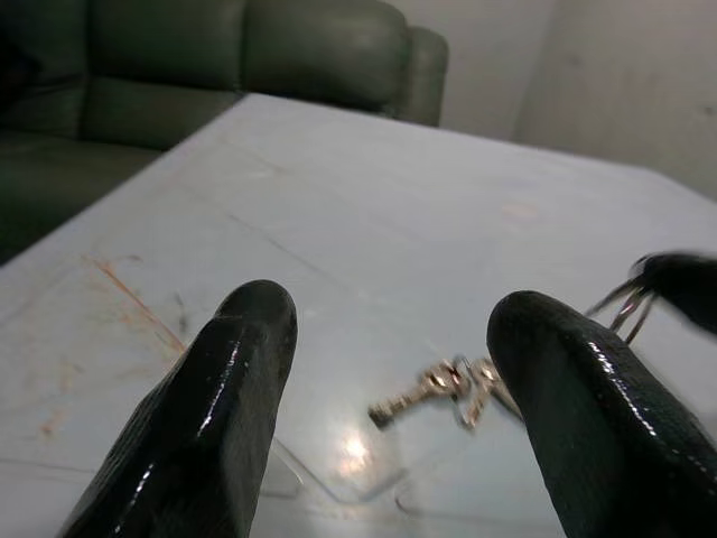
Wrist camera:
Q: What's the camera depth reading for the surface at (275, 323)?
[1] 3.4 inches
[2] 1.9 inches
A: 1
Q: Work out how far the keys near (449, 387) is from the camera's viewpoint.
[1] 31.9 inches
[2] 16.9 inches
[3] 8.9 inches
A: 3
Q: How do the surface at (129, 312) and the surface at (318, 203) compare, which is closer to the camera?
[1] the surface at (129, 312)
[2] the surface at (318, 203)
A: 1
